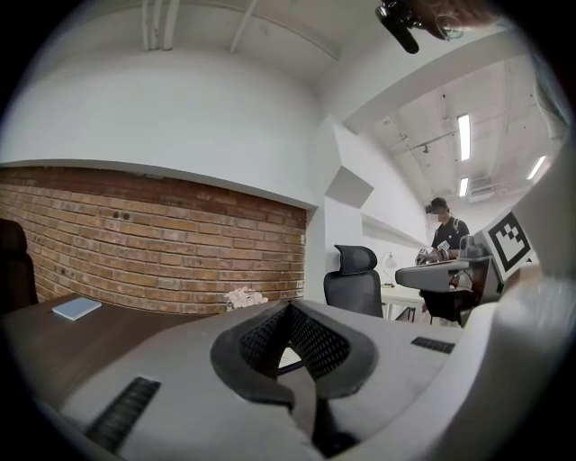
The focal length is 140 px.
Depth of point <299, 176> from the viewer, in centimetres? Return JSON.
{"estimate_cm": 84.2}
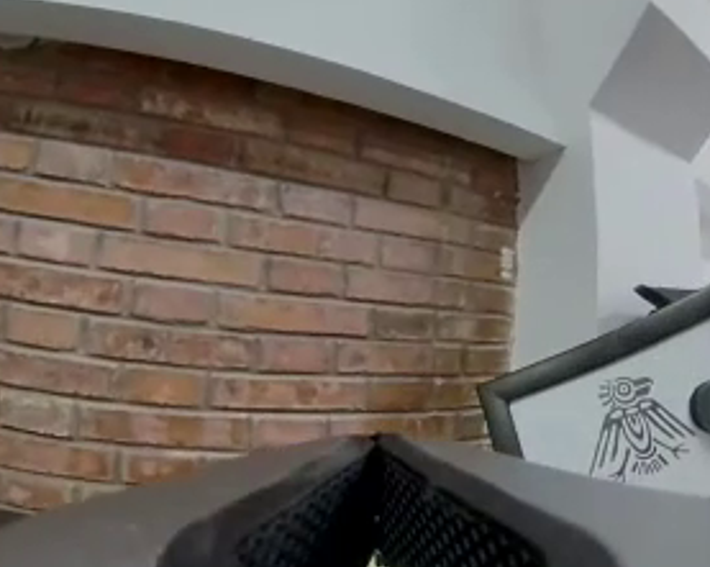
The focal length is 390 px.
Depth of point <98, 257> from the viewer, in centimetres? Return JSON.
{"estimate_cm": 48.8}
